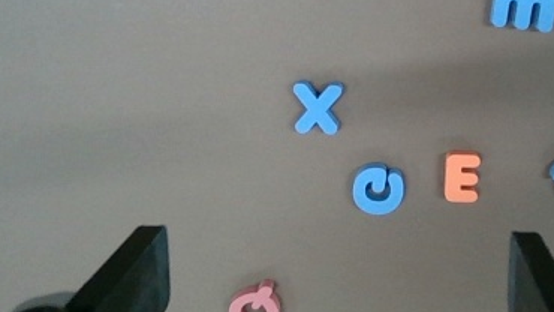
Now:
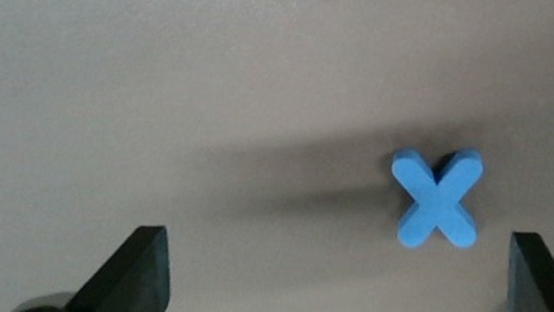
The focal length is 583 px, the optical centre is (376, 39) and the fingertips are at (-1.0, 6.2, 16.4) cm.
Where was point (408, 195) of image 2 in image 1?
[303, 105]
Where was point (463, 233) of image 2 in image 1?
[330, 126]
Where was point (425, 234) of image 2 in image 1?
[310, 126]
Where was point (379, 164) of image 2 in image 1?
[288, 87]
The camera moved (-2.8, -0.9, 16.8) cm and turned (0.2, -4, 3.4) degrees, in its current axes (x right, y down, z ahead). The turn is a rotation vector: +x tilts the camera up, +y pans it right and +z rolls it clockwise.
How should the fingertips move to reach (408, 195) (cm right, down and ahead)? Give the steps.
Match in image 1: (303, 105)
Lens distortion: small
Corrected for the turn = (303, 105) rotated by (-0.2, 4, -3.4) degrees = (348, 110)
Parallax in y = 110 − 195 = -85 px
Pixels from centre = 110 − 39 = 71 px
Depth = (focal length × move down − pixels from centre × move ahead) ÷ parallax = (583 × (-0.9) − 71 × 16.8) ÷ (-85) = (-524.7 − 1192.8) ÷ (-85) = -1717.5 ÷ (-85) = 20.2 cm
Right of the camera = (x − centre x) × depth ÷ focal length = (408 − 376) × 20.2 ÷ 583 = 1.1 cm
Down from the camera = (y − centre y) × depth ÷ focal length = (195 − 39) × 20.2 ÷ 583 = 5.4 cm
From the fingertips = (right, down, depth) − fingertips = (1.1, 5.4, 20.2) − (-1.0, 6.2, 16.4) = (2.1, -0.8, 3.8) cm
Between the fingers? no
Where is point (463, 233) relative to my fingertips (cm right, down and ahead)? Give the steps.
Match in image 1: (330, 126)
Lens distortion: small
Corrected for the turn = (330, 126) rotated by (-0.2, 4, -3.4) degrees = (376, 129)
Parallax in y = 129 − 233 = -104 px
Pixels from centre = 129 − 39 = 90 px
Depth = (focal length × move down − pixels from centre × move ahead) ÷ parallax = (583 × (-0.9) − 90 × 16.8) ÷ (-104) = (-524.7 − 1512) ÷ (-104) = -2036.7 ÷ (-104) = 19.6 cm
Right of the camera = (x − centre x) × depth ÷ focal length = (463 − 376) × 19.6 ÷ 583 = 2.9 cm
Down from the camera = (y − centre y) × depth ÷ focal length = (233 − 39) × 19.6 ÷ 583 = 6.5 cm
From the fingertips = (right, down, depth) − fingertips = (2.9, 6.5, 19.6) − (-1.0, 6.2, 16.4) = (3.9, 0.3, 3.2) cm
Between the fingers? no
